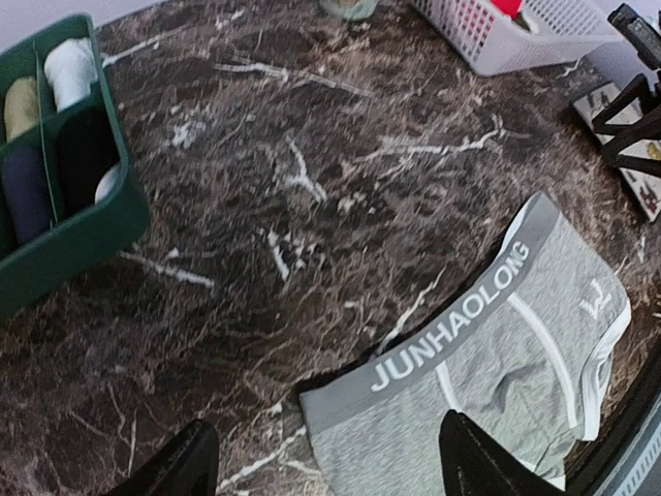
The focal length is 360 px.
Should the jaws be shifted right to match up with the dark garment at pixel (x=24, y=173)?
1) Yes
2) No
2
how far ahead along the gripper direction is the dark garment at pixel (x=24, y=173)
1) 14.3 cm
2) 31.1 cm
1
